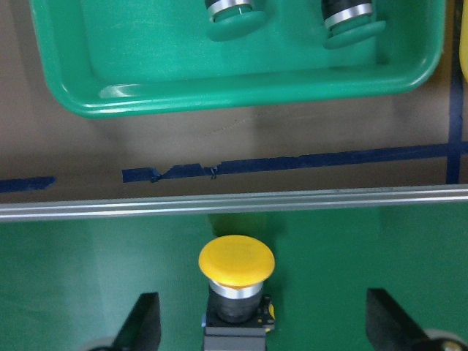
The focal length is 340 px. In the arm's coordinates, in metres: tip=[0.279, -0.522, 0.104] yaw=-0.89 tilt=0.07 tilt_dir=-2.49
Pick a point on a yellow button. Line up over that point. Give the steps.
Yellow button: pixel (236, 261)
Where the gripper would land: (257, 273)
Error right in the picture ≈ -0.011 m
Error up in the picture ≈ 0.006 m
Picture right, in the arm's axes = (cos(yaw), sin(yaw)) = (cos(-0.89), sin(-0.89)) = (0.629, -0.777)
Picture up, in the arm's axes = (-sin(yaw), cos(yaw)) = (0.777, 0.629)
Move = error right * picture right + error up * picture up = -0.011 * (0.629, -0.777) + 0.006 * (0.777, 0.629) = (-0.002, 0.012) m
Target = tip + move = (0.279, -0.522) + (-0.002, 0.012) = (0.277, -0.510) m
Length of the move = sqrt((-0.002)^2 + 0.012^2) = 0.012 m
Lined up before moving (within 0.02 m)? 0.012 < 0.02, so yes
